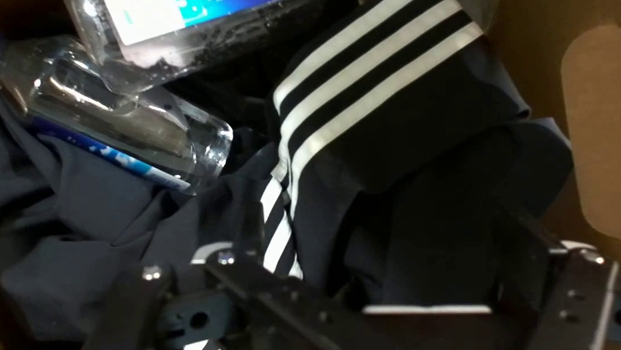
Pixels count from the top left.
Q: Of the spot at x=201, y=100 and the spot at x=514, y=148, which has the smaller depth?
A: The spot at x=514, y=148
Q: The spot at x=259, y=241 is how far from the camera?
A: 0.129 m
Q: Is the camera closer to the spot at x=188, y=134 than to the spot at x=16, y=282? Yes or no?
A: No
